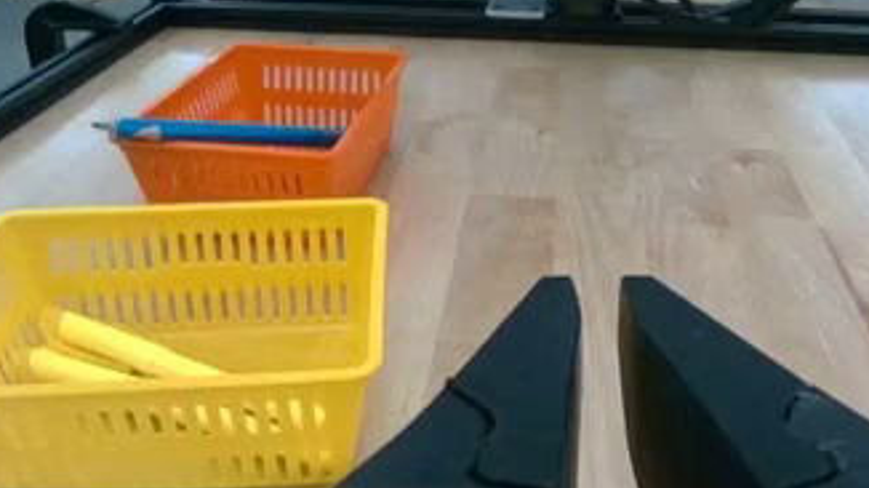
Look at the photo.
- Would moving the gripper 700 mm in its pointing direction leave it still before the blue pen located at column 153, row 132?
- no
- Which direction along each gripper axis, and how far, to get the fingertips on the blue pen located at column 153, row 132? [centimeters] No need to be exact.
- 19 cm left, 7 cm down and 29 cm forward
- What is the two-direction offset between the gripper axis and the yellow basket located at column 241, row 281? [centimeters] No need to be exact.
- 13 cm left and 11 cm down
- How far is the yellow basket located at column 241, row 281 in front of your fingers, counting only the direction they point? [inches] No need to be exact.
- about 9 in
